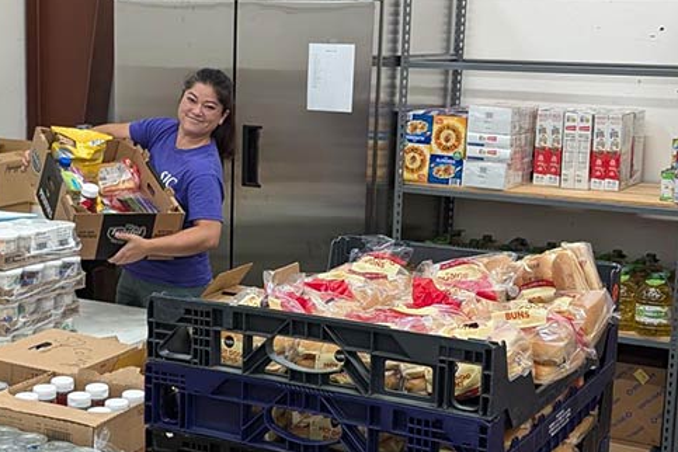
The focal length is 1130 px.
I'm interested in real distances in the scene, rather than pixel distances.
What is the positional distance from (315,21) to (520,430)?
3.35 meters

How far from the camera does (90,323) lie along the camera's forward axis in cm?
337

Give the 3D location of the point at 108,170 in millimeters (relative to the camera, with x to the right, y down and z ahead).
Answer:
(-681, -163, 3298)

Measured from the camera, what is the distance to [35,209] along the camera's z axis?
4.38 metres

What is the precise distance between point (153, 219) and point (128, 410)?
1.09 meters

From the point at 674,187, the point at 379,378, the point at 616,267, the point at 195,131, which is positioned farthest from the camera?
the point at 674,187

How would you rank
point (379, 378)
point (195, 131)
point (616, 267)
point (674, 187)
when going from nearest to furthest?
1. point (379, 378)
2. point (616, 267)
3. point (195, 131)
4. point (674, 187)

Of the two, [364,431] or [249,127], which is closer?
[364,431]

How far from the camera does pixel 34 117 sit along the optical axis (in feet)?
19.1

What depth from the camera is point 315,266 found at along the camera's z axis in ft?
15.6

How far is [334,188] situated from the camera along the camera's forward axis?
4730 mm

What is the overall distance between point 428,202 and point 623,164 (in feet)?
2.86

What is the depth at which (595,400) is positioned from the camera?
77.9 inches

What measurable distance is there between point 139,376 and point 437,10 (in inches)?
110

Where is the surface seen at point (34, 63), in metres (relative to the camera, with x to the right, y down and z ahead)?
(-1.58, -0.84, 5.78)

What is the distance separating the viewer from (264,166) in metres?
4.88

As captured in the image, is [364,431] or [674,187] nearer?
[364,431]

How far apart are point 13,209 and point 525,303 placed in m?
3.12

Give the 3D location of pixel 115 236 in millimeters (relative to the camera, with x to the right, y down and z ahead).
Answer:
(-652, 31, 3257)

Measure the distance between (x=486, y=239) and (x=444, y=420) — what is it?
3401 mm

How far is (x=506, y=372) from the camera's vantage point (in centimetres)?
141

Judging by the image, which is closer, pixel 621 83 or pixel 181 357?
pixel 181 357

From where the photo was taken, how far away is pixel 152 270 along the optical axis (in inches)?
140
